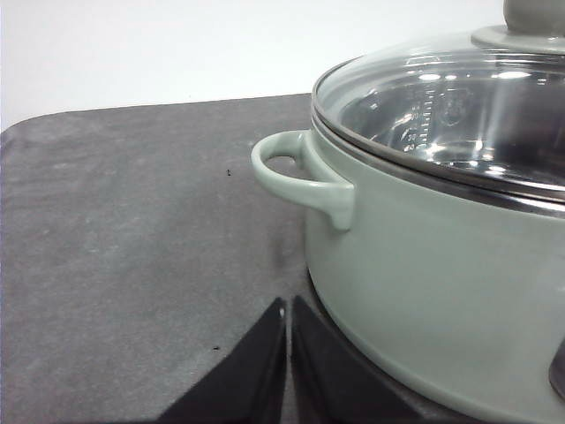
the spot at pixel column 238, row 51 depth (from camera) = 67.3 cm
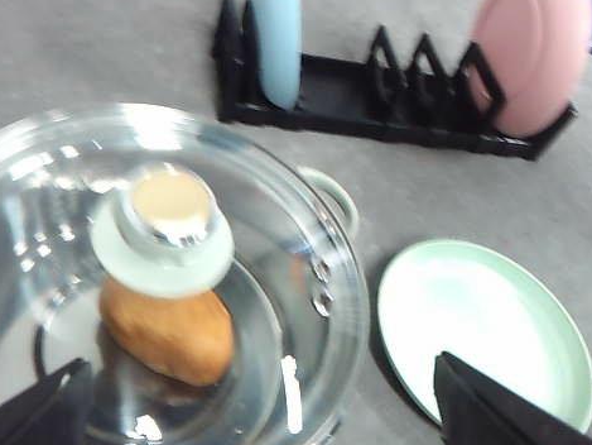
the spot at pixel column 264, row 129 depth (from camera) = 62.4 cm
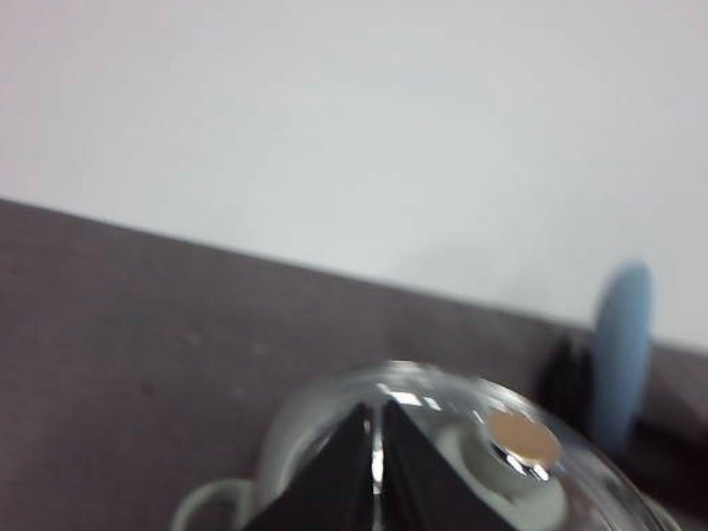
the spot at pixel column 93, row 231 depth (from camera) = 74.8 cm
